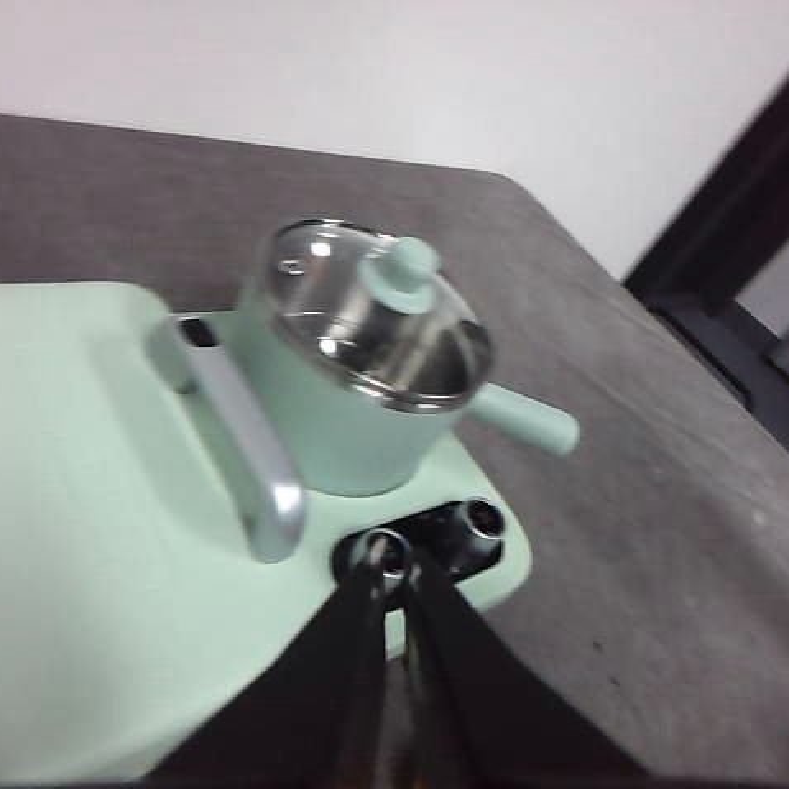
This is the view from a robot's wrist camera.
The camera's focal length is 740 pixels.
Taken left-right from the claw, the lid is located 2.2 cm to the left.
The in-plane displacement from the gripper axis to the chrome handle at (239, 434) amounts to 7.5 cm to the left and 7.0 cm down.
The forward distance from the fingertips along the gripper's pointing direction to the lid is 31.2 cm.
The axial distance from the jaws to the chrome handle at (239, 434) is 21.8 cm.
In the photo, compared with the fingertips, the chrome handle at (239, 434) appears higher.
